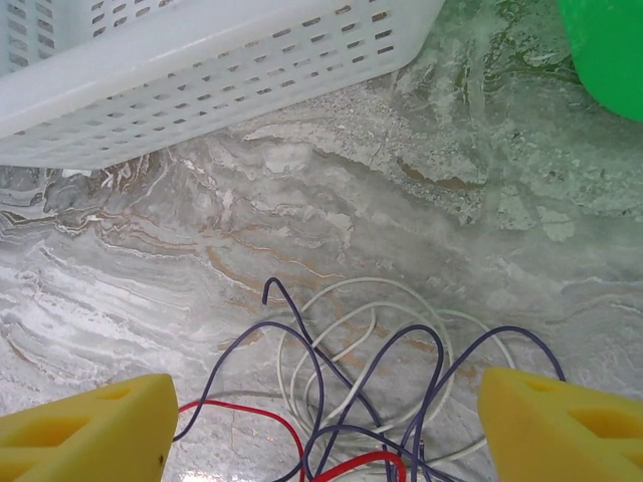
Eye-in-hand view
Q1. Which side of the white basket at column 139, row 75 would you tap to send it away from the middle of the picture, right or left?
a) left
b) right
A1. b) right

Q2. Which way, right or left, should the white basket at column 139, row 75 be pushed, as seen from the camera, to bring it to the middle of the picture?
a) right
b) left
A2. a) right

